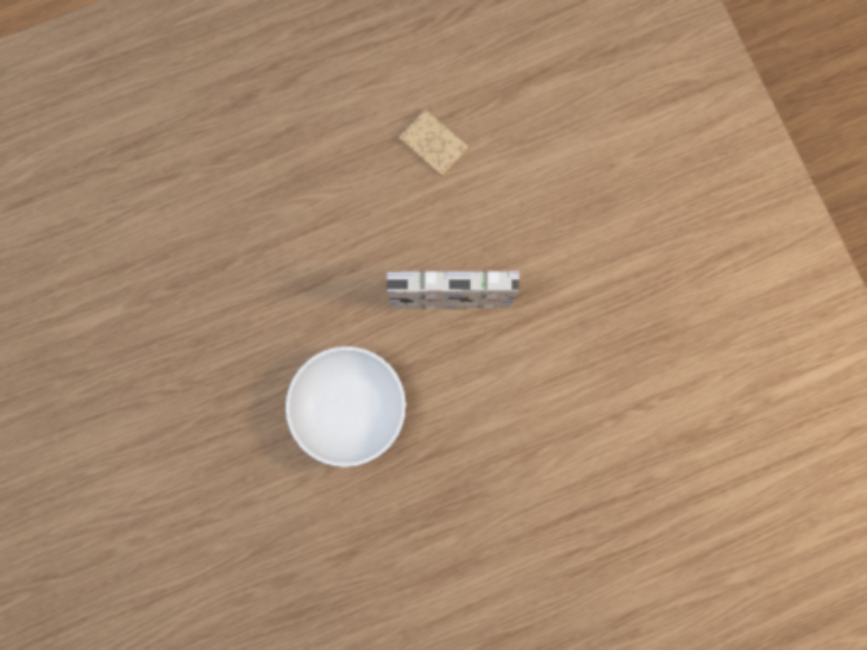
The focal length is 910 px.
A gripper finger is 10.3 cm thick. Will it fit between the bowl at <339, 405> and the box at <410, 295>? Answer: No.
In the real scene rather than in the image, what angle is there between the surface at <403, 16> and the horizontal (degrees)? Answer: 0 deg.
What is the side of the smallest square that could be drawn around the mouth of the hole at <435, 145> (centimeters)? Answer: 2.2 cm.
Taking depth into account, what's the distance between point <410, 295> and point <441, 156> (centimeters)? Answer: 18.5 cm.
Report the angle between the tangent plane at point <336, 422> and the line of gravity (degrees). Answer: 90 deg.
